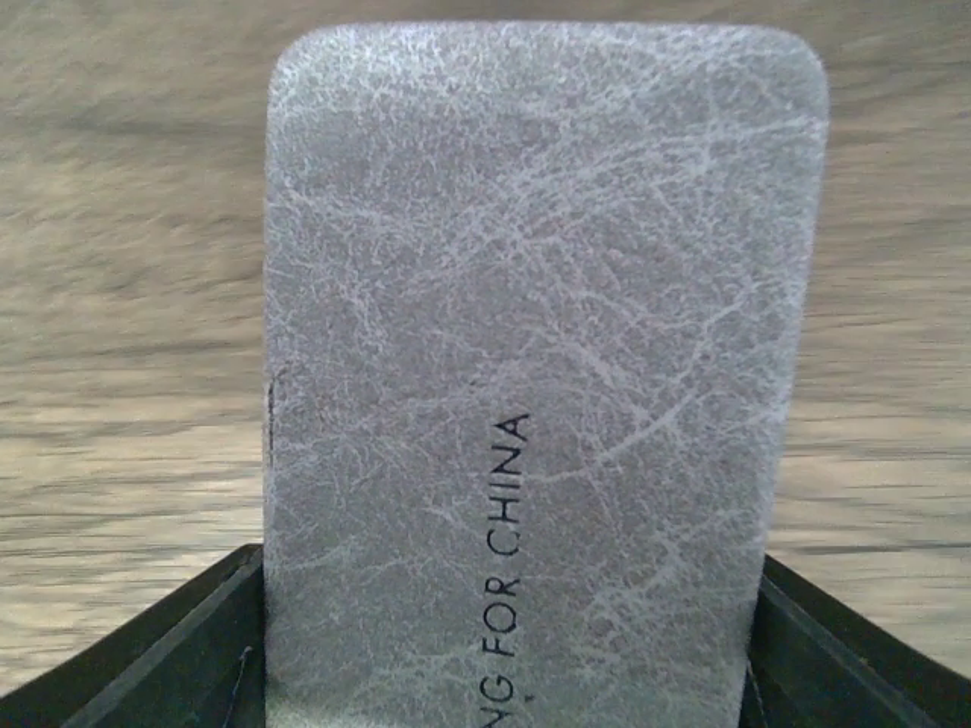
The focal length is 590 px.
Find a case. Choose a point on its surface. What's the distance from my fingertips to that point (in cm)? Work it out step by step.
Where the fingertips would meet: at (492, 577), depth ≈ 9.5 cm
Case: at (546, 349), depth ≈ 7.3 cm
Ahead = object depth − fingertip depth = 7.3 − 9.5 = -2.2 cm
Right of the fingertips ≈ 0.6 cm
Down from the fingertips ≈ -3.6 cm
Total distance = √(ahead² + right² + down²) = √((-2.2)² + 0.6² + (-3.6)²) = 4.3 cm
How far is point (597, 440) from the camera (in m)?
0.074
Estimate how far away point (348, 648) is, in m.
0.081
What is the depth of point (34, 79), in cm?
12.8
